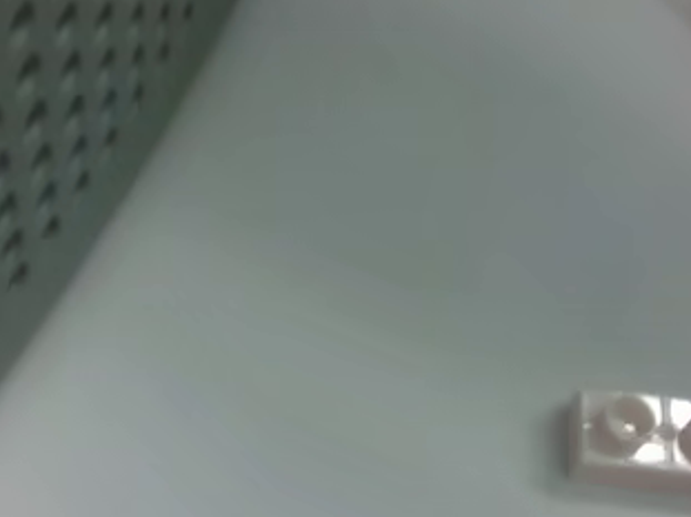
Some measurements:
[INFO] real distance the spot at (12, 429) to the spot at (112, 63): 2.8 in
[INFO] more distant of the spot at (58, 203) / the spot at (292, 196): the spot at (292, 196)
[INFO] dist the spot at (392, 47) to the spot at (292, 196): 1.8 in
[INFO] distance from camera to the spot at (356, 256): 10.7 in
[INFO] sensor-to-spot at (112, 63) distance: 8.5 in
